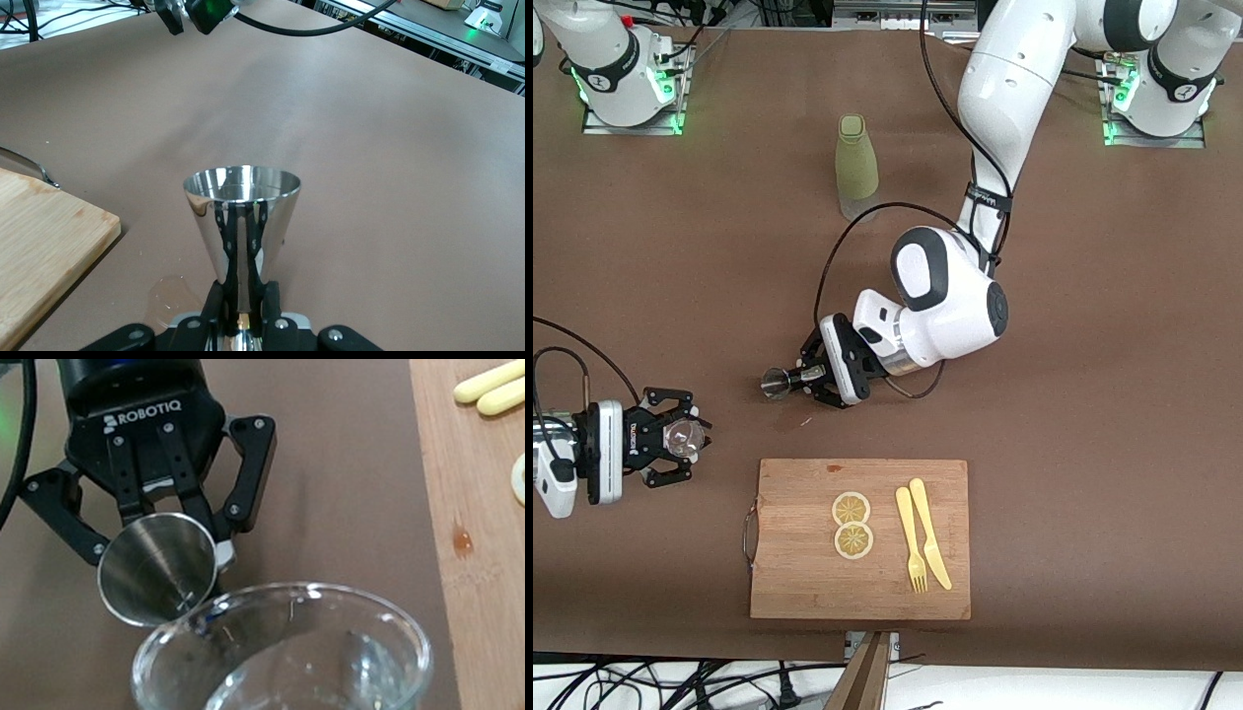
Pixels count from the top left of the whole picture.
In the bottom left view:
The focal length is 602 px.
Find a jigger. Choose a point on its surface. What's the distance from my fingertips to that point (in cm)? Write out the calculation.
Where the fingertips would meet: at (313, 695), depth ~ 16.4 cm
Jigger: at (160, 570), depth ~ 27.7 cm
Forward = object depth - fingertip depth = 27.7 - 16.4 = 11.3 cm
Right of the fingertips ~ -7.8 cm
Down from the fingertips ~ -1.6 cm
Distance = sqrt(forward**2 + right**2 + down**2) = sqrt(11.3**2 + (-7.8)**2 + (-1.6)**2) = 13.8 cm
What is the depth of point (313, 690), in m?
0.161
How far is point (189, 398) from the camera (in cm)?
31.6
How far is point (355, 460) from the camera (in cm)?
46.6
